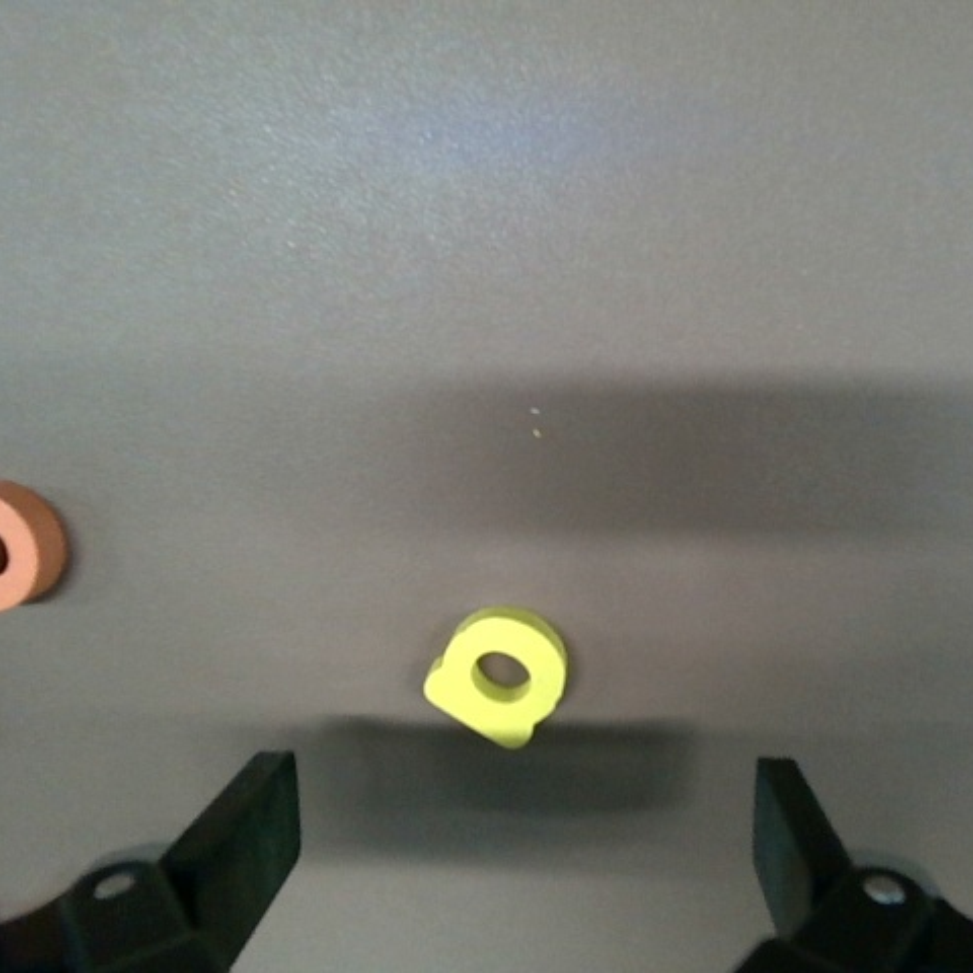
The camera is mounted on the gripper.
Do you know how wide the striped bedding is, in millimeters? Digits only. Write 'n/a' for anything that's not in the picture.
n/a
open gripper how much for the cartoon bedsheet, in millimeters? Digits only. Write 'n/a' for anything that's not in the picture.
n/a
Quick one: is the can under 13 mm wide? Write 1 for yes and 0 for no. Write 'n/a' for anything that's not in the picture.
n/a
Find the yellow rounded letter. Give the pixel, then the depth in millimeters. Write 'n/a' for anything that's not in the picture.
(465, 690), 154 mm
